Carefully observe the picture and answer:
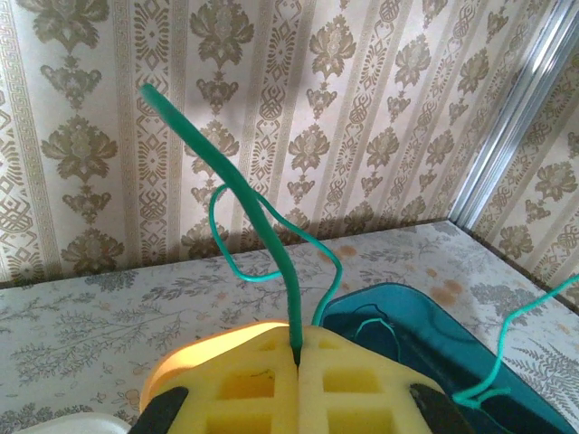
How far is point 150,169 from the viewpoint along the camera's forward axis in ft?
1.353

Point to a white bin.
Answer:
(54, 423)

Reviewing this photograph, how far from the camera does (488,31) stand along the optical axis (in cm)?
53.5

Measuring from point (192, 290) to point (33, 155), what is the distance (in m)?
0.225

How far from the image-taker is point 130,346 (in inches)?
14.31

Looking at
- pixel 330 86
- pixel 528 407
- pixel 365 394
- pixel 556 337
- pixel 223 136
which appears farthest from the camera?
pixel 556 337

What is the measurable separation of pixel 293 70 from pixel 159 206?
0.775ft

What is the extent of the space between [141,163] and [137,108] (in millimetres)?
64

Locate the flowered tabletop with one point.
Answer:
[90,312]

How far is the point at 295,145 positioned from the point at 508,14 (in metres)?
0.393

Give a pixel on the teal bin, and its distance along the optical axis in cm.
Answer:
[425,312], 42.3 cm

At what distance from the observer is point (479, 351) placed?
0.376 metres

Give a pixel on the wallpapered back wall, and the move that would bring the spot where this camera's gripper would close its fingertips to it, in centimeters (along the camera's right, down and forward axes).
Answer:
[380,108], offset (12.9, -19.6, 43.0)

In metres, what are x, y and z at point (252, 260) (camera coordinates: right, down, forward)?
(-0.058, 0.064, 0.518)

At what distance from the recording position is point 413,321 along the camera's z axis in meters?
0.437

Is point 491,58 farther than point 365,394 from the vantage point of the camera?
Yes

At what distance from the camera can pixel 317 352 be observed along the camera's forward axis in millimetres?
77

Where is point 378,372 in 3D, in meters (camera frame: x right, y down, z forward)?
(0.017, 0.030, 0.069)

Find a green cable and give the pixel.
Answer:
(268,237)

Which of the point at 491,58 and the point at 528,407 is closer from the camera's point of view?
the point at 528,407

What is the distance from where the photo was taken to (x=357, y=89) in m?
0.486

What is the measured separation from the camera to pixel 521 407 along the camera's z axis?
0.343 metres

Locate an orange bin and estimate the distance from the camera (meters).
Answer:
[176, 366], 0.299 meters
